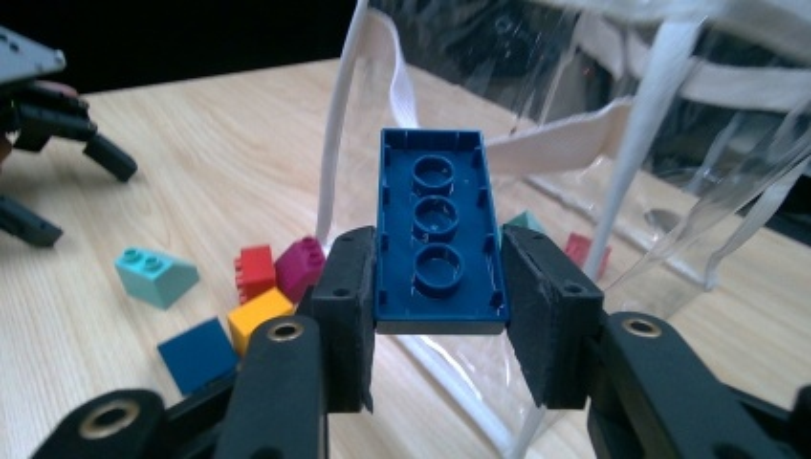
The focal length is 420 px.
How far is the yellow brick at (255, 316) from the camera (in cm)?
22.6
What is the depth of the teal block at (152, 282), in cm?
26.6
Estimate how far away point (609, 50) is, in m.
0.30
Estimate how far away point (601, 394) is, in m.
0.07
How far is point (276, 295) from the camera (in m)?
0.24
